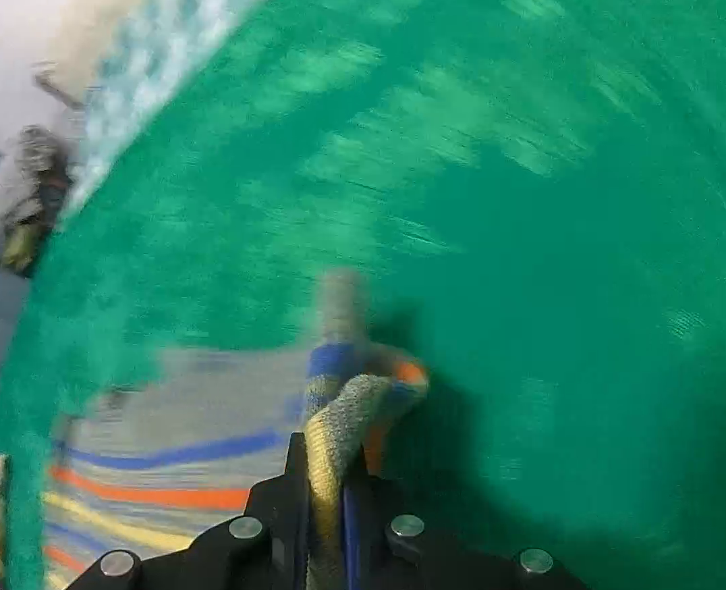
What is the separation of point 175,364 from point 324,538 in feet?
0.56

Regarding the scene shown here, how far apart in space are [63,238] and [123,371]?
2.803ft

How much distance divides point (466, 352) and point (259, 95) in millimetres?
310

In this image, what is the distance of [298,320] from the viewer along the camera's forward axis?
0.17m

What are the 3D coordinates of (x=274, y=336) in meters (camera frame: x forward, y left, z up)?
(0.179, 0.038, -0.018)

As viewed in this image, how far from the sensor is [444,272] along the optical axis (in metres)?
0.14

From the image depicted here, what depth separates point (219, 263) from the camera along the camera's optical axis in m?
0.24

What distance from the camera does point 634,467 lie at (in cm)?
8.0

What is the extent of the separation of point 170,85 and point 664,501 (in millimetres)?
1078

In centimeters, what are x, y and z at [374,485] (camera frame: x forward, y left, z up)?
(8.4, -0.3, -4.1)

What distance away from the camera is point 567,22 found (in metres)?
0.15

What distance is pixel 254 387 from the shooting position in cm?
16.3

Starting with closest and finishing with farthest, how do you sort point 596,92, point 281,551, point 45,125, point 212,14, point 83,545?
point 281,551
point 596,92
point 83,545
point 212,14
point 45,125

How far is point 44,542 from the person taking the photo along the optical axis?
10.48 inches

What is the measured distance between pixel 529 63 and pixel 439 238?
95 millimetres

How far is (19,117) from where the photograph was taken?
1.46 m

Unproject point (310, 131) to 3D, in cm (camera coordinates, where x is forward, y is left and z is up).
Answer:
(23.9, 3.0, 10.0)

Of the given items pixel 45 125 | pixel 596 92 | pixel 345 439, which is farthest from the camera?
pixel 45 125

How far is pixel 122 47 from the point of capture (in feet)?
3.48

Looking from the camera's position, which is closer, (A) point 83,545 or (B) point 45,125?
(A) point 83,545

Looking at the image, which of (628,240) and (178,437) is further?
(178,437)

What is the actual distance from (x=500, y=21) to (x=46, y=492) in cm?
55.0

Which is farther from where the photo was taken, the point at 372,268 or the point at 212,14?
the point at 212,14
